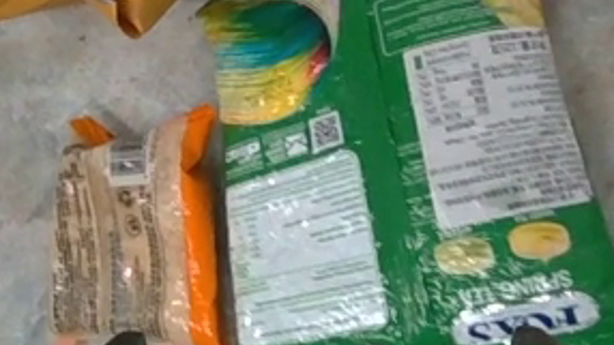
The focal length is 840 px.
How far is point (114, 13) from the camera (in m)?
0.27
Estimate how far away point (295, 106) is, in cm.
29.7
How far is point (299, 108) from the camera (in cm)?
29.6
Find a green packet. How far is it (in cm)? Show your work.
Location: (415, 217)
Opposite edges: (231, 247), (579, 152)
Size in pixels = √((579 - 231)² + (247 - 152)²) = 361 px
True size ≈ 12.4 cm
Depth = focal length · true size / size in pixels = 840 · 12.4 / 361 = 28.9 cm
